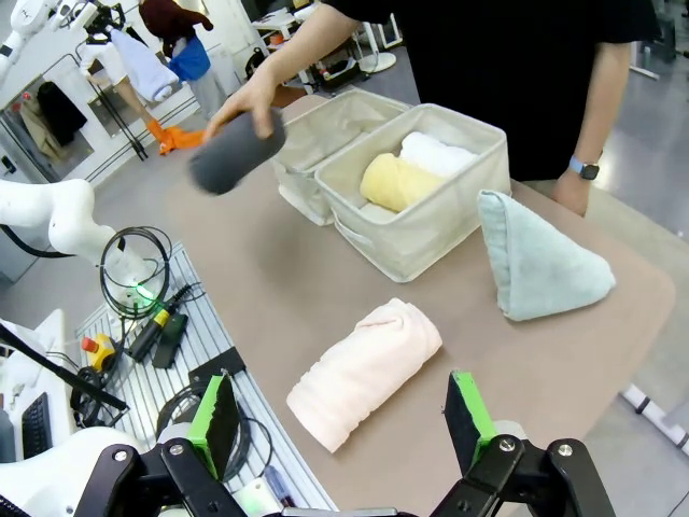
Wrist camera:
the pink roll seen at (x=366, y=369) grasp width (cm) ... 9.9
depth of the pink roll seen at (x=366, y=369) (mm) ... 472
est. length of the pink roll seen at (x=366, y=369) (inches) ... 8.5
